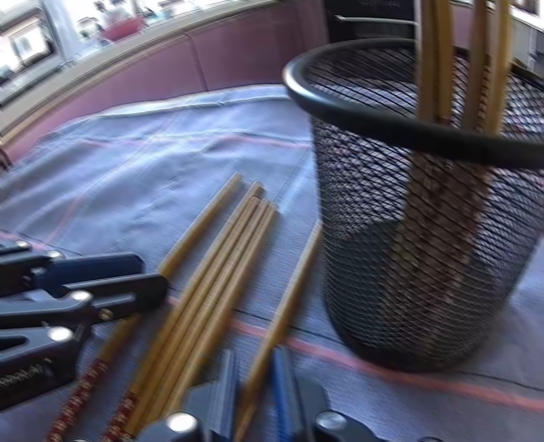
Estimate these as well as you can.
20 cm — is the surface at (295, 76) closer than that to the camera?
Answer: Yes.
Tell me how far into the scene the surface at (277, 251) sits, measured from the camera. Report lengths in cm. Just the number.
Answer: 16.9
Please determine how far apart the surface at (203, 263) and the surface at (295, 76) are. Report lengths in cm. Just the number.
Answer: 11.3
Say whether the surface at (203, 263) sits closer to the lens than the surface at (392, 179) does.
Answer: No.
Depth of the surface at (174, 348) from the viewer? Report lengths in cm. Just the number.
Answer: 13.0
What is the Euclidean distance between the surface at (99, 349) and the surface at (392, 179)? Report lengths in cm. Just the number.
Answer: 15.0
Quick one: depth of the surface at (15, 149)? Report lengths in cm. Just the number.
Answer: 52.9
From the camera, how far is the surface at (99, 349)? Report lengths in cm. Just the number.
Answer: 13.9
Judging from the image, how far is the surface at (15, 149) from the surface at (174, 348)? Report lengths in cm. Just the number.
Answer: 66.7
